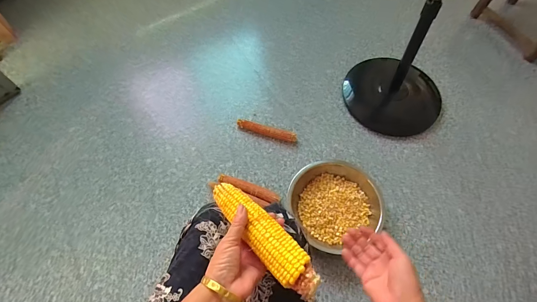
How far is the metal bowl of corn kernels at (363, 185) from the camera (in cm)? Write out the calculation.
Endpoints: (293, 177), (341, 252)
Real size ≈ 27.6 cm
Size in the image = √((341 - 293)² + (252 - 177)²) = 89 px
Focal length ≈ 290 px
Depth = focal length × real size / size in the image = 290 × 27.6 / 89 = 89.9 cm
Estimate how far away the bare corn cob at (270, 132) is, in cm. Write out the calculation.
Endpoints: (237, 123), (297, 139)
Real size ≈ 22.4 cm
Size in the image = √((297 - 237)² + (139 - 123)²) = 62 px
Depth = focal length × real size / size in the image = 290 × 22.4 / 62 = 104.8 cm
